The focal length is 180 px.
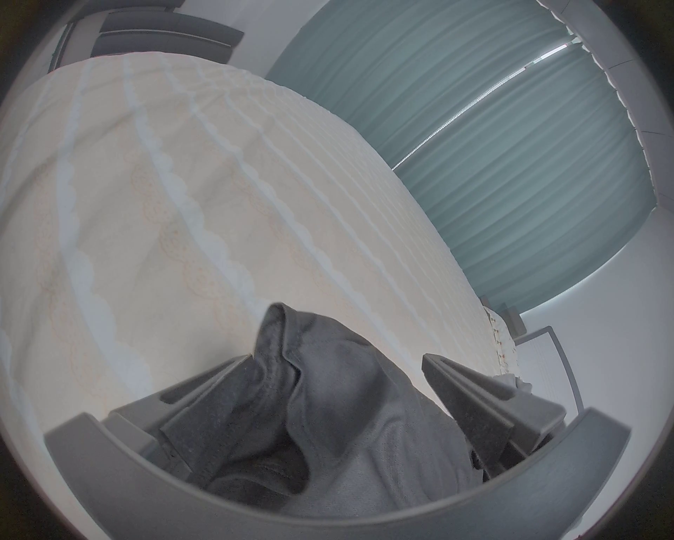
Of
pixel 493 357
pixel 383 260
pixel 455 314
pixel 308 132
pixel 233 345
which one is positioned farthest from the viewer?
pixel 493 357

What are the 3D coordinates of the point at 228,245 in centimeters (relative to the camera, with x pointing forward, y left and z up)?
(11.1, 7.2, 1.7)

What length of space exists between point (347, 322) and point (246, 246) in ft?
0.327

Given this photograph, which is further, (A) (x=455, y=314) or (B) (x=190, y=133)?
(A) (x=455, y=314)

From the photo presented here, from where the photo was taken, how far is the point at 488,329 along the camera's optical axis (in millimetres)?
806

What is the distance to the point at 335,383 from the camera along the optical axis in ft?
0.358

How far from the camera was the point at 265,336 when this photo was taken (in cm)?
10.1

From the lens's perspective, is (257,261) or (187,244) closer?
(187,244)

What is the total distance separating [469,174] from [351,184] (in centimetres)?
125.8

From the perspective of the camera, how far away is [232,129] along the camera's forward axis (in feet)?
0.549

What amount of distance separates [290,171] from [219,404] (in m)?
0.231

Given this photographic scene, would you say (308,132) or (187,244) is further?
(308,132)

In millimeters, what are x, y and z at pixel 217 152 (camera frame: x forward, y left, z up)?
(137, 113, 113)

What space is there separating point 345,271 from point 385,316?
6.7 centimetres

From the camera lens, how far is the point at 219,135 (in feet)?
0.484

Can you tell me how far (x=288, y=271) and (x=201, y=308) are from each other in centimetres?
6.7

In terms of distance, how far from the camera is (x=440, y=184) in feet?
3.750

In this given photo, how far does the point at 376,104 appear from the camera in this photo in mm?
1055

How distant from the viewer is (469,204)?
1.105 meters

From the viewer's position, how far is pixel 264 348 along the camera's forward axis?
0.098 meters

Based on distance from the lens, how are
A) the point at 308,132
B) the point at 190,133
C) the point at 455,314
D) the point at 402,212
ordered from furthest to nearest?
the point at 402,212 > the point at 455,314 > the point at 308,132 > the point at 190,133

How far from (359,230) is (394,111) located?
55.58 inches

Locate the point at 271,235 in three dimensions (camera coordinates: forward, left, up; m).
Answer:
(0.140, 0.052, 0.028)
